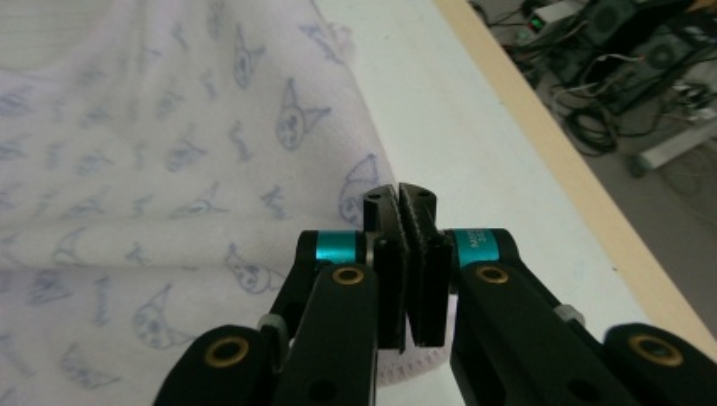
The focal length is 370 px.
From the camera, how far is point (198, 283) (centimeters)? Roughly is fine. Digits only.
24
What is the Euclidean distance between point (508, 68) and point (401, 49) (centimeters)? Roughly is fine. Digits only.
14
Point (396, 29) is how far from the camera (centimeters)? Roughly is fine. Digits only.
43
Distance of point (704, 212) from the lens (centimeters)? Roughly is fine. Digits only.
133
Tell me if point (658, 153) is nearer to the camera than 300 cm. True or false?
true
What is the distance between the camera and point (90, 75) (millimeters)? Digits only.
300
